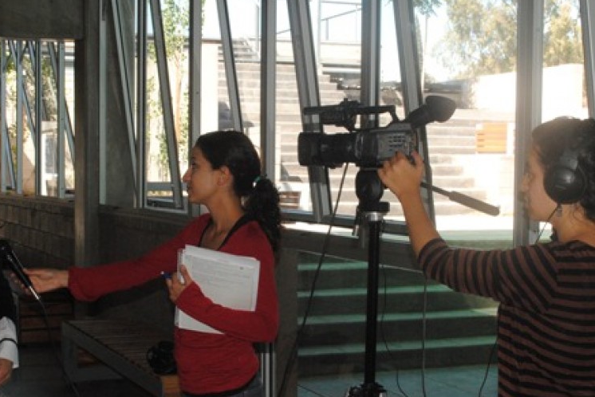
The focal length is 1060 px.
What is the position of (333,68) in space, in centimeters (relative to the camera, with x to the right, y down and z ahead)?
(19, -66, 548)

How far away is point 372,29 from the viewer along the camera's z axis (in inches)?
194

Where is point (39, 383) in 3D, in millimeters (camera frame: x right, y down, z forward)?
(-1790, 1286, 7280)

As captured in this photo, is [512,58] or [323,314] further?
[323,314]

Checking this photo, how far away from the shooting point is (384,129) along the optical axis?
2.40m

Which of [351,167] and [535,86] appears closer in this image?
[535,86]

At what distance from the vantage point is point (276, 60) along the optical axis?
5.83m

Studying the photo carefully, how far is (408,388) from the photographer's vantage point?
423 centimetres

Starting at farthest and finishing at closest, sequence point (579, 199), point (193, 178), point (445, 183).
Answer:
point (445, 183), point (193, 178), point (579, 199)

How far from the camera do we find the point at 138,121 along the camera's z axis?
8730mm

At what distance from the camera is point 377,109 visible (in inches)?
103

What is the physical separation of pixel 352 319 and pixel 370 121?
2.33 m

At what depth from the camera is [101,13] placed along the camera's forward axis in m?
9.02

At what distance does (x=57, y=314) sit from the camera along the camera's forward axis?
9099mm

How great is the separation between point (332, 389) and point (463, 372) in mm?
1159

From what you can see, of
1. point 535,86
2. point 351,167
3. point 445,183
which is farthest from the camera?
point 351,167

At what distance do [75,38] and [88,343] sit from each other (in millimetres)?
3174

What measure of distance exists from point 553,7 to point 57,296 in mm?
6393

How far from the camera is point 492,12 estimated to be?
4034 millimetres

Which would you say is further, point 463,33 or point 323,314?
point 323,314

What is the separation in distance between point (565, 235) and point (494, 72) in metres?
2.07

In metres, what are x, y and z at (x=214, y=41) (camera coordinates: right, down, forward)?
(-0.55, -1.04, 7.09)

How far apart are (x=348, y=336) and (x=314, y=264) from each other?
1.64ft
